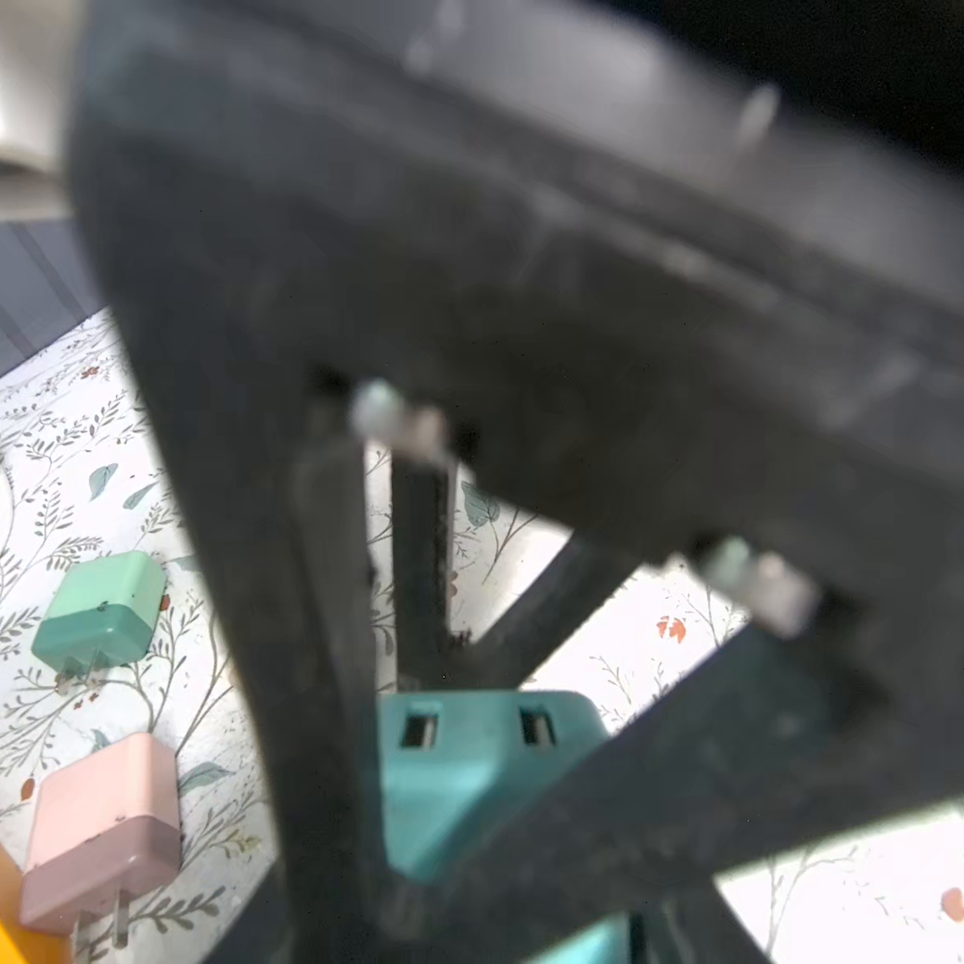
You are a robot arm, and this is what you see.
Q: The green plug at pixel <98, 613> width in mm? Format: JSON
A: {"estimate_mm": 49}
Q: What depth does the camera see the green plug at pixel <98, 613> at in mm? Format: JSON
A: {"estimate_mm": 244}
